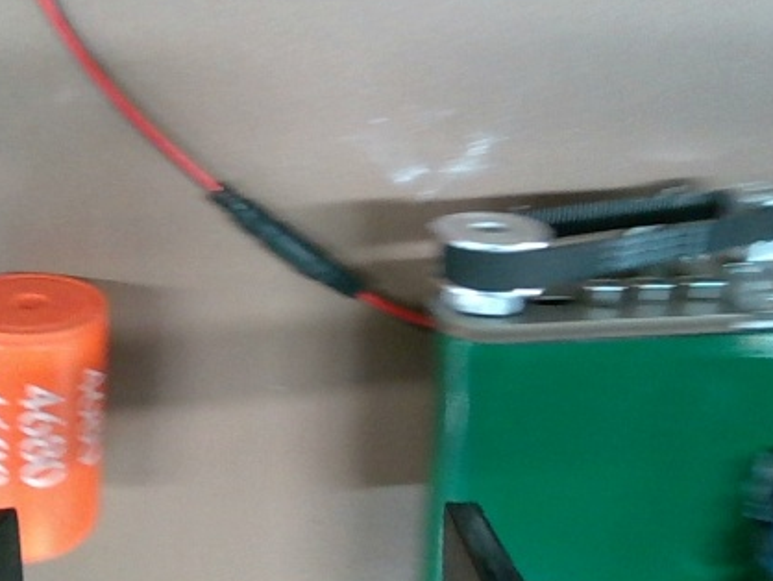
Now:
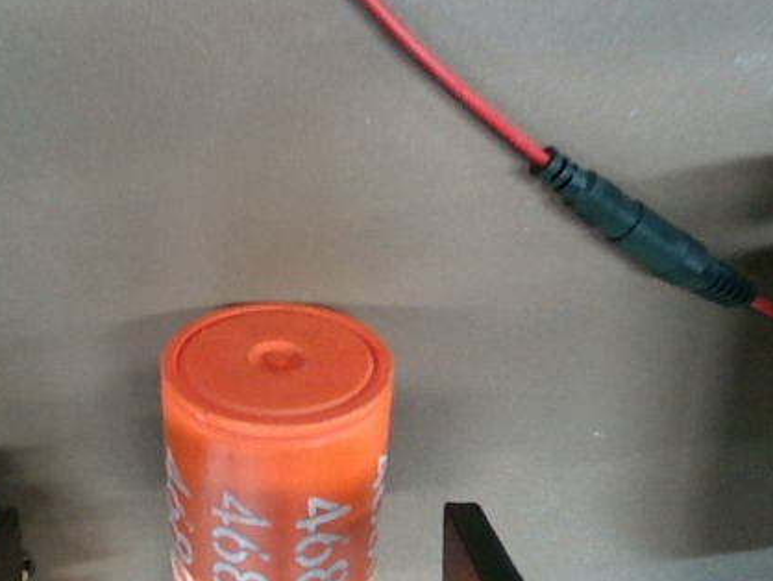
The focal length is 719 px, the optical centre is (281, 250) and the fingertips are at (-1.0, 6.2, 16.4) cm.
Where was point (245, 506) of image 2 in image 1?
out of view
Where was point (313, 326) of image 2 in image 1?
[61, 287]
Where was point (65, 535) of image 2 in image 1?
out of view
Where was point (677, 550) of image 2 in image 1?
[338, 477]
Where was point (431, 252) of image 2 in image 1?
[153, 247]
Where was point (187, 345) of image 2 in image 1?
out of view
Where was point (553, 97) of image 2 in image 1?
[227, 151]
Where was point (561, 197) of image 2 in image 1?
[235, 215]
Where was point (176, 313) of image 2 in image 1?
out of view
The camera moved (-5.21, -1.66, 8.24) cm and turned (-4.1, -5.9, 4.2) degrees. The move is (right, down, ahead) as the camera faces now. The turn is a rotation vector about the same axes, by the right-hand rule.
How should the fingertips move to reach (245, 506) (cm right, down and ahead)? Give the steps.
Same point in image 1: out of view, so can't triangulate
Depth: about 13.0 cm
Right of the camera = (x - centre x) * depth / focal length = (245 - 281) * 13.0 / 719 = -0.7 cm
Down from the camera = (y - centre y) * depth / focal length = (506 - 250) * 13.0 / 719 = 4.6 cm
Offset = (right, down, depth) - fingertips = (-0.7, 4.6, 13.0) - (-1.0, 6.2, 16.4) = (0.3, -1.6, -3.4) cm
Would the fingertips close on that exact spot? no
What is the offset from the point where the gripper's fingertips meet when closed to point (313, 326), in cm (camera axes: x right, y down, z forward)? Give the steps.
Same point in image 1: (61, 287)
Lens distortion: small
Without the rotation = (61, 287) rotated by (4.1, 5.9, -4.2) degrees = (141, 248)
Disparity in x = 141 - 313 = -172 px
Pixels from centre = 141 - 281 = -140 px
Depth = (focal length * move right - pixels from centre * move ahead) / disparity = (719 * (-5.21) - (-140) * 8.24) / (-172) = (-3745.99 - (-1153.6)) / (-172) = -2592.39 / (-172) = 15.1 cm
Right of the camera = (x - centre x) * depth / focal length = (313 - 281) * 15.1 / 719 = 0.7 cm
Down from the camera = (y - centre y) * depth / focal length = (326 - 250) * 15.1 / 719 = 1.6 cm
Offset = (right, down, depth) - fingertips = (0.7, 1.6, 15.1) - (-1.0, 6.2, 16.4) = (1.7, -4.6, -1.3) cm
Would the fingertips close on that exact spot? no
